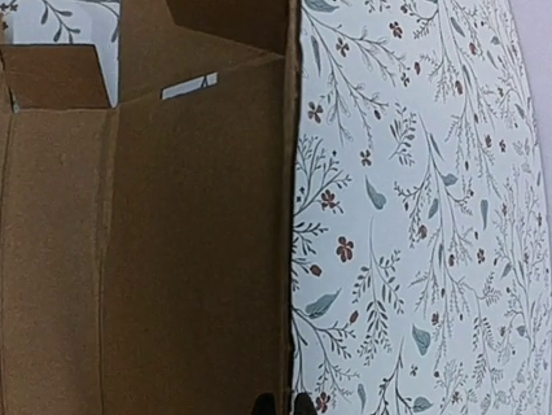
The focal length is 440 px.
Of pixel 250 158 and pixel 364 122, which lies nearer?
pixel 250 158

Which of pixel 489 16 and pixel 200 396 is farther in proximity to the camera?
pixel 489 16

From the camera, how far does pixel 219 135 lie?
163mm

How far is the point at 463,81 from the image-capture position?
0.417 meters

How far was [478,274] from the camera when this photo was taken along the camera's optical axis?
409mm

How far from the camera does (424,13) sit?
385 millimetres

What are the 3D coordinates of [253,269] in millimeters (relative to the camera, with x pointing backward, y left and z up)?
(-147, 8, -21)

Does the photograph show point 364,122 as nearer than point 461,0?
Yes

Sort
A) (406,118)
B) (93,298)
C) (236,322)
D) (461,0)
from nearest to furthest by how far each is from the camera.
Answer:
(236,322)
(93,298)
(406,118)
(461,0)

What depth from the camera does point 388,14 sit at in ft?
1.135

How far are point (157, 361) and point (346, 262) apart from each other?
15.6 cm

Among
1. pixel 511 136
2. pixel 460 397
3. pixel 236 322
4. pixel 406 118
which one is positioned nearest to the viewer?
pixel 236 322

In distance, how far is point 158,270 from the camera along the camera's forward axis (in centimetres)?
18.2

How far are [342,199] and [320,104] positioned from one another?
0.065 m

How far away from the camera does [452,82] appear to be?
0.402 m

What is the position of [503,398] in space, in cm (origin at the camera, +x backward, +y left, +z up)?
(-44.7, -26.9, -23.1)

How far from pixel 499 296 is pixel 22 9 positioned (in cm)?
49.2

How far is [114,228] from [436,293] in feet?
0.901

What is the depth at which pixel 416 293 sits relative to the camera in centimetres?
34.1

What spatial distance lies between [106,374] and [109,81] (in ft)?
0.467

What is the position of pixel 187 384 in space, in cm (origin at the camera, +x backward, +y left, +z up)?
(-16.6, 3.5, -7.1)

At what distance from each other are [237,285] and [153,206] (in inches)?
2.31

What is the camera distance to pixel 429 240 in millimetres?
357
